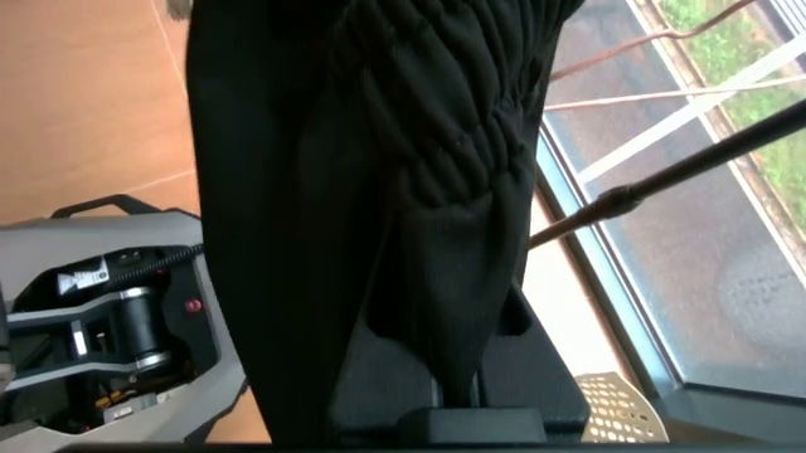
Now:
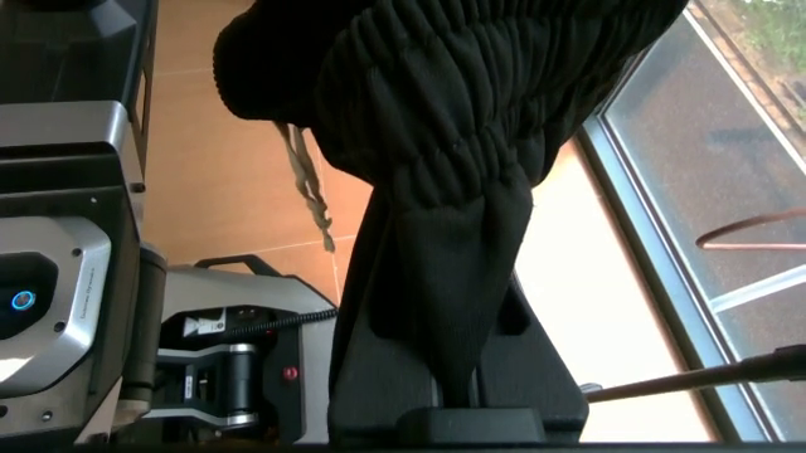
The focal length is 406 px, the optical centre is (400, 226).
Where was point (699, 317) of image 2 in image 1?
[570, 191]
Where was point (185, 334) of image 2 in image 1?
[62, 291]
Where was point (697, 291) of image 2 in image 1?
[565, 164]
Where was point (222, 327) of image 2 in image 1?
[105, 276]
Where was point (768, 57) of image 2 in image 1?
out of view
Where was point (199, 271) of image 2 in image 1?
[59, 222]
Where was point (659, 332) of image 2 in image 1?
[537, 204]
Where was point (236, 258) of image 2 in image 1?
[101, 201]
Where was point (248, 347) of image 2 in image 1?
[142, 290]
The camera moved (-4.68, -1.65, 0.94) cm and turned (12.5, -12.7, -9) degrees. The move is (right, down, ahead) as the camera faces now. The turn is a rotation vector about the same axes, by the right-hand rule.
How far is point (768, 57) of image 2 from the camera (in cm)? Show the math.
Match in image 1: out of view, so can't triangulate
Estimated depth: about 93.0 cm
